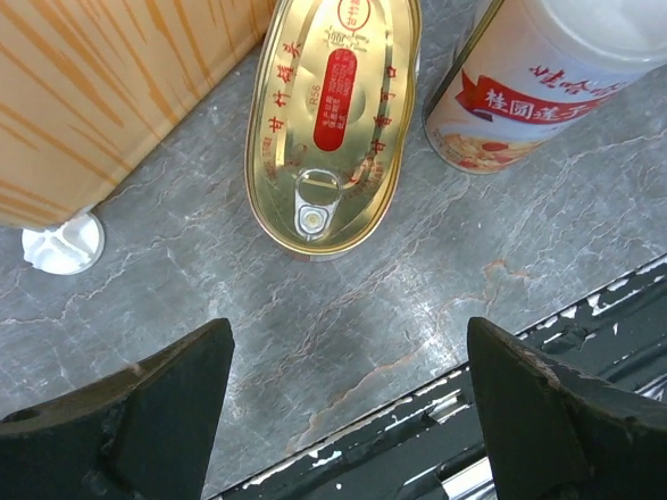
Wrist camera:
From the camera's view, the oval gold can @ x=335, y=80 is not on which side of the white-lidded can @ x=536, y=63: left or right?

right

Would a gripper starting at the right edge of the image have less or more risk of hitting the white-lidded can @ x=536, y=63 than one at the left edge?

more

